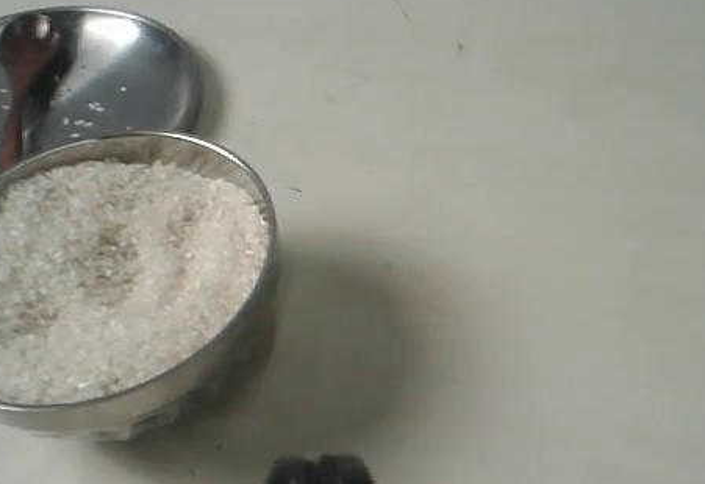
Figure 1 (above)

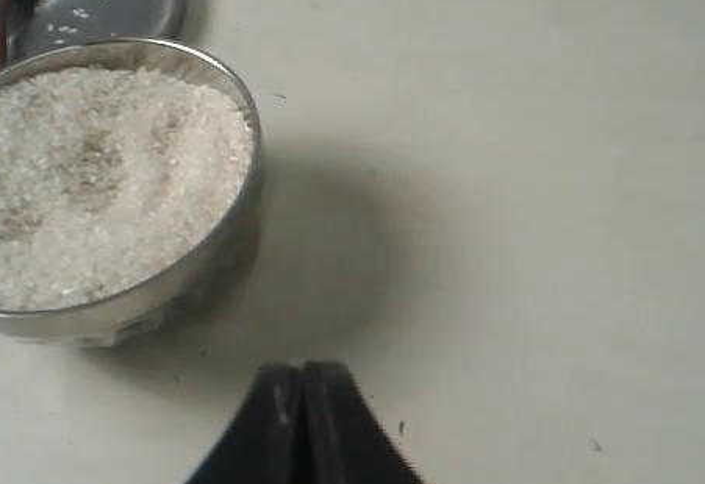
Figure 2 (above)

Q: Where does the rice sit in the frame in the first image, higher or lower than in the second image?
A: Lower
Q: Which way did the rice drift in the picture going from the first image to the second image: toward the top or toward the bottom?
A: Toward the top
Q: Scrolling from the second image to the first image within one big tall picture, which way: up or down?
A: Up
